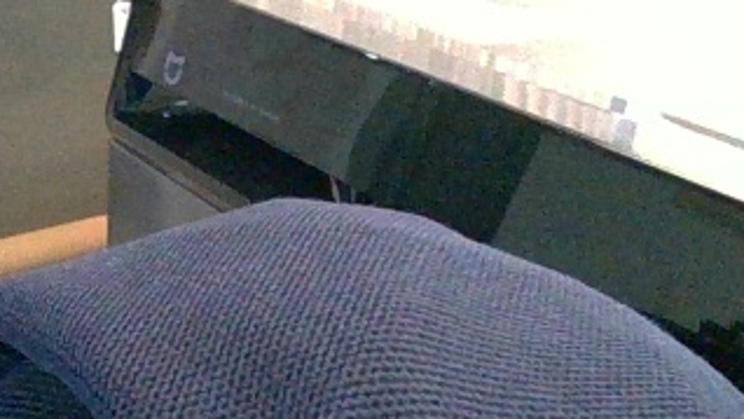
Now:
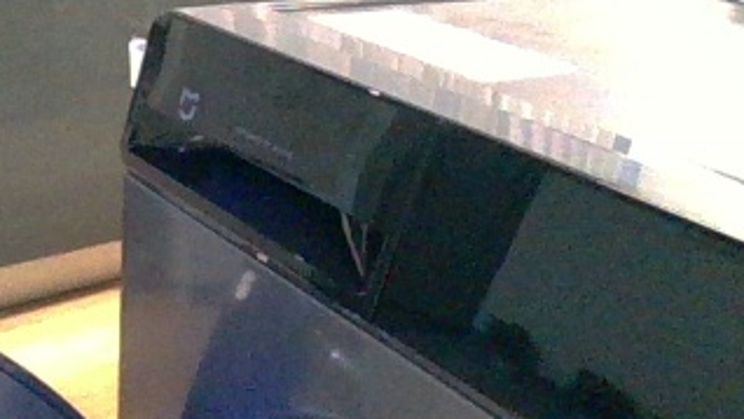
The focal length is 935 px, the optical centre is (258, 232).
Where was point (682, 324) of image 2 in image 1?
[677, 286]
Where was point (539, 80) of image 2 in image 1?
[533, 42]
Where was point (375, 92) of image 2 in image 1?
[369, 55]
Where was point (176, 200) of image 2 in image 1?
[163, 166]
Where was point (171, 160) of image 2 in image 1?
[157, 126]
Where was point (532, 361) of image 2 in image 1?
hidden
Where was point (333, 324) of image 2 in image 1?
hidden
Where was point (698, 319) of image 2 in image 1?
[694, 281]
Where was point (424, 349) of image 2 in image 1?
hidden
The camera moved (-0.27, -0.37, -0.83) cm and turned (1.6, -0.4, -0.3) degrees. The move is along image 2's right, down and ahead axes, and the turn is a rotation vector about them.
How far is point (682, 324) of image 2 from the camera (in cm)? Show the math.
Same point in image 1: (677, 286)
Lens distortion: small
With the camera's turn undone = (677, 286) rotated by (-1.6, 0.4, 0.3) degrees = (685, 315)
Disparity in y = 315 - 324 = -9 px, too small to triangulate
Depth ≈ 28.2 cm
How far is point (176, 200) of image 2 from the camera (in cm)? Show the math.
Same point in image 1: (163, 166)
Lens distortion: small
With the camera's turn undone = (163, 166) rotated by (-1.6, 0.4, 0.3) degrees = (170, 192)
Disparity in y = 192 - 200 = -8 px, too small to triangulate
Depth ≈ 48.2 cm
